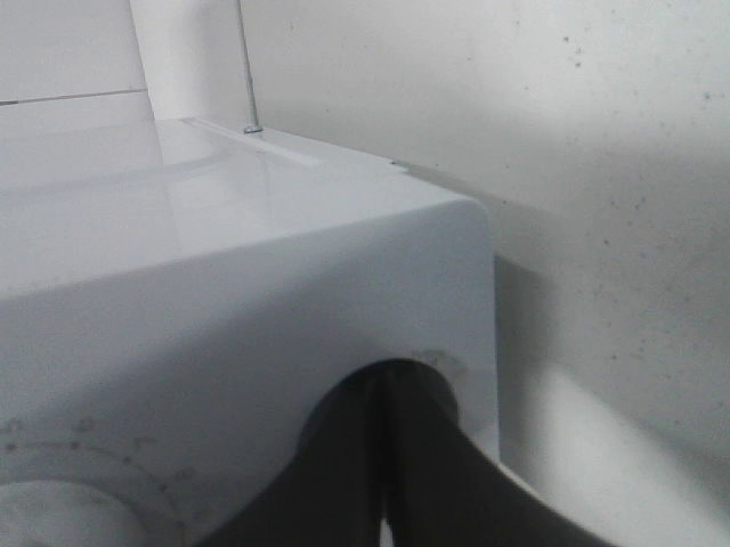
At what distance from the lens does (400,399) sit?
0.098 meters

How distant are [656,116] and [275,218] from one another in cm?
6.9

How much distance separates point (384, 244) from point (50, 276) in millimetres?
52

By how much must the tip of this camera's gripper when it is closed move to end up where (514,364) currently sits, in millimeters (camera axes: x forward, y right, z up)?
(22, 37, 4)

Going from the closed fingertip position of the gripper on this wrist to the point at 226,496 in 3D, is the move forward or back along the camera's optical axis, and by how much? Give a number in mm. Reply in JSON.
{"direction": "back", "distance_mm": 24}

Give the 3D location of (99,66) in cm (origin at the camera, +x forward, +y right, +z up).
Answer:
(63.6, -29.3, 20.6)

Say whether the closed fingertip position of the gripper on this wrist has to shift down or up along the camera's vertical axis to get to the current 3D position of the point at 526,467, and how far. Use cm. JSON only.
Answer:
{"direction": "down", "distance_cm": 2.3}

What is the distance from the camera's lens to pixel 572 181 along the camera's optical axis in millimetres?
118

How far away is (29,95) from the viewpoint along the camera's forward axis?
0.612 meters

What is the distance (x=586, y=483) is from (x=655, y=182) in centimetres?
6.8

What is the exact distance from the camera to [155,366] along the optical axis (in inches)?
3.44

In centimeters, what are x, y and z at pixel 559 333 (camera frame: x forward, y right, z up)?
(12.7, 4.3, -1.8)

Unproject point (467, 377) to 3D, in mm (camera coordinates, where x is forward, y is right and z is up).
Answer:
(114, 20, -25)

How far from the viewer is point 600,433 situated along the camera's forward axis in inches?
4.72

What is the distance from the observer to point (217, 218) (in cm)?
11.0

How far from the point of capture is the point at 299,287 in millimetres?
95

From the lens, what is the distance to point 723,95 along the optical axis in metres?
0.087

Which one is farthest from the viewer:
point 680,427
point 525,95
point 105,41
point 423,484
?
point 105,41

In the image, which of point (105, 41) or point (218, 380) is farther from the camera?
point (105, 41)

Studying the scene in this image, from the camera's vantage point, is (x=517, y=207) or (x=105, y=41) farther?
(x=105, y=41)

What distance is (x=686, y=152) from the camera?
9.4cm

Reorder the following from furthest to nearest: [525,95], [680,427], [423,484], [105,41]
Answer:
[105,41]
[525,95]
[680,427]
[423,484]

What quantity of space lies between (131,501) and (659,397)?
9.2 centimetres

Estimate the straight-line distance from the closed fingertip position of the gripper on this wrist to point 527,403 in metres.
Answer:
0.045

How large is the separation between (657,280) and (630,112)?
31 millimetres

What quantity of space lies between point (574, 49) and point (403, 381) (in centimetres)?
7.3

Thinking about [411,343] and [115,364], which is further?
[411,343]
